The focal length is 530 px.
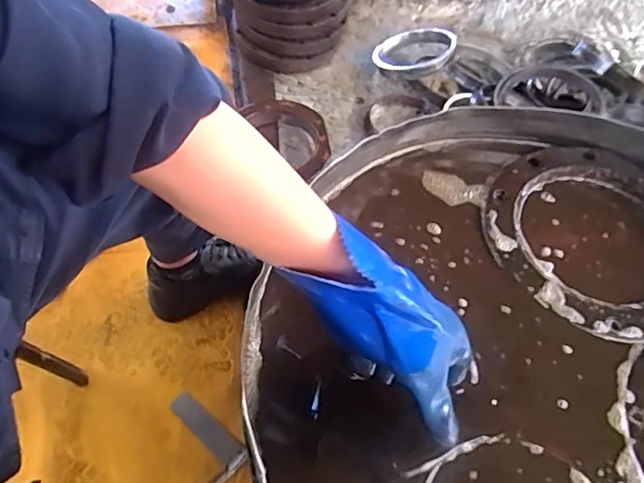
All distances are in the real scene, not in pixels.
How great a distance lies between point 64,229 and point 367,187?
1.080ft

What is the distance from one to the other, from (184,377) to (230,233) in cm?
51.8

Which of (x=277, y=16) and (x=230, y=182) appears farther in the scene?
(x=277, y=16)

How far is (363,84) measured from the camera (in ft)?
3.845

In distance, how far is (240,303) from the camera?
2.951 feet

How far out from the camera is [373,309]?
0.362 m

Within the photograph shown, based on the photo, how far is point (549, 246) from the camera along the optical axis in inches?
23.19

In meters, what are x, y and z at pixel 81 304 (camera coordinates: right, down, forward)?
(-0.411, 0.107, 0.866)

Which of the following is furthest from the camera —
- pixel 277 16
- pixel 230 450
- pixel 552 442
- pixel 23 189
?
pixel 277 16

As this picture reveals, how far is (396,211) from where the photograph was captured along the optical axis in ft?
1.961

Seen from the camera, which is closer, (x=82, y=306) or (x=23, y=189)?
(x=23, y=189)

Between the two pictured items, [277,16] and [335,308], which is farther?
[277,16]

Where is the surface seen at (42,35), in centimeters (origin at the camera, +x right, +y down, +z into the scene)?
(-14.2, -10.5, 24.6)

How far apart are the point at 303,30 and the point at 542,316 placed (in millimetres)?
786

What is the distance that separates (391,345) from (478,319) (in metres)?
0.177

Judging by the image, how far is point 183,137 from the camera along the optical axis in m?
0.319

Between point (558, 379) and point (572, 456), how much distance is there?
0.064 meters

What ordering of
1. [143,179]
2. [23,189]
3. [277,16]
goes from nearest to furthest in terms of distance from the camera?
1. [143,179]
2. [23,189]
3. [277,16]

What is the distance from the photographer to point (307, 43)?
1112mm

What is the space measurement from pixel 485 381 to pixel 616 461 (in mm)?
111

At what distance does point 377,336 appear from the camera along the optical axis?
0.395 meters

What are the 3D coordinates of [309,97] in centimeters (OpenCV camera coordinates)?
(-3.0, -31.7, 113.6)

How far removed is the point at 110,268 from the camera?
0.903 metres
